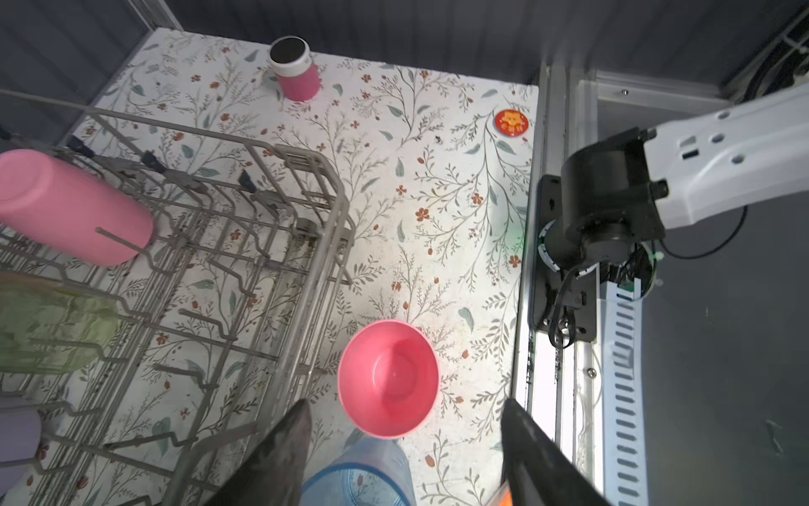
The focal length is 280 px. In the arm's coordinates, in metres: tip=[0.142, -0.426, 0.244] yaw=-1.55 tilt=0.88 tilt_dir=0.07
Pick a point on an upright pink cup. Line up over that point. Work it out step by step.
Upright pink cup: pixel (389, 378)
Spot straight below the gripper: (413, 397)
Gap right in the image ≈ -0.027 m
Gap up in the image ≈ 0.018 m
Image right, in the arm's axes = (cos(yaw), sin(yaw)) = (cos(-1.55), sin(-1.55)) = (0.021, -1.000)
Image up, in the arm's axes = (-sin(yaw), cos(yaw)) = (1.000, 0.021)
Move = gap right × image right + gap up × image up = -0.027 × (0.021, -1.000) + 0.018 × (1.000, 0.021) = (0.017, 0.027) m
New position = tip + move = (0.142, -0.426) + (0.017, 0.027) = (0.159, -0.399) m
Length of the move = √(0.017² + 0.027²) = 0.032 m
Lined up already (within 0.02 m)? 0.032 ≥ 0.02, so no
